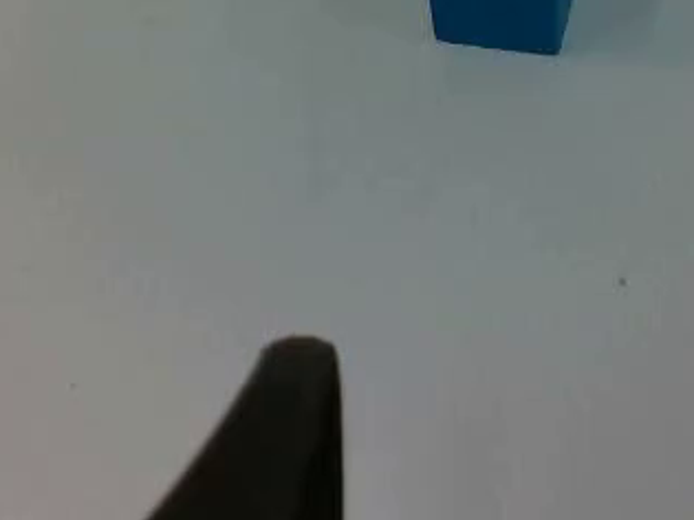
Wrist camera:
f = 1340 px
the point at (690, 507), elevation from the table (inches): 0.0
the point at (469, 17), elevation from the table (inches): 0.7
